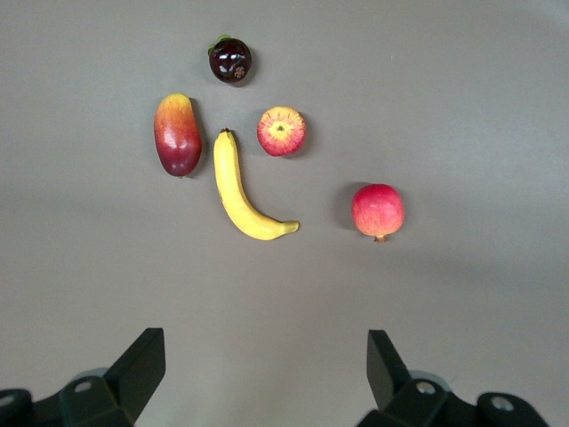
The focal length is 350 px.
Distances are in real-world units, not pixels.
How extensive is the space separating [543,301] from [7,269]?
930 millimetres

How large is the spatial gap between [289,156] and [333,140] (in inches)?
2.89

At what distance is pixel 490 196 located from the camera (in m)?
0.530

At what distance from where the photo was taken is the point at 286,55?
517mm

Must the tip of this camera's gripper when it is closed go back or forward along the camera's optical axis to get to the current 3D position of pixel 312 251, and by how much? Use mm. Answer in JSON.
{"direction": "forward", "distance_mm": 406}

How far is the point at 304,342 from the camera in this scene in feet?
1.975

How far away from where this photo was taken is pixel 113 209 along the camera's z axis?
0.587m

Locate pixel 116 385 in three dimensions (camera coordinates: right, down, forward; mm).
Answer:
(-57, 56, 113)

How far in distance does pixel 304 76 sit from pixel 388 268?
0.331 m

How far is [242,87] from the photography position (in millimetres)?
532

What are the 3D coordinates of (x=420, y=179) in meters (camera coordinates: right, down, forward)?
(0.208, -0.059, 0.535)

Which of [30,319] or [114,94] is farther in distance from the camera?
[30,319]

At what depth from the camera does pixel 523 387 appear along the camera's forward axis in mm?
582

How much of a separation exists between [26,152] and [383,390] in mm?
682

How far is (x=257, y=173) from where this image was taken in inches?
21.84

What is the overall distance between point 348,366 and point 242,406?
8.38 inches

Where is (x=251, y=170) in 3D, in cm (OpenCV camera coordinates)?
(-5.8, -7.5, 55.5)

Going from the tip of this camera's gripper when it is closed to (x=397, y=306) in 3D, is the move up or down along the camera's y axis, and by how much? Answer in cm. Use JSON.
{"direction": "down", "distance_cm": 8.7}

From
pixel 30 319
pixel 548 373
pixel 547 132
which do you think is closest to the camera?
pixel 547 132

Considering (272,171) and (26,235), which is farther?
(26,235)

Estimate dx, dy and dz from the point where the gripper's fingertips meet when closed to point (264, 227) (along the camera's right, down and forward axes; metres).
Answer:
(-0.025, -0.047, 0.375)

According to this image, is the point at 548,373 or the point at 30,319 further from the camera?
the point at 30,319

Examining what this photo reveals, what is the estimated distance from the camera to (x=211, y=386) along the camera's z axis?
2.085 feet

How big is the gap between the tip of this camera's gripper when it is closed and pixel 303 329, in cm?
45.5

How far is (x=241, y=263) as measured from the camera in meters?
0.585

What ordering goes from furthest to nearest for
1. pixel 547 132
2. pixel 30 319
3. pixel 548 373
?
1. pixel 30 319
2. pixel 548 373
3. pixel 547 132

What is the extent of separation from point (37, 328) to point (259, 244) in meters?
0.460
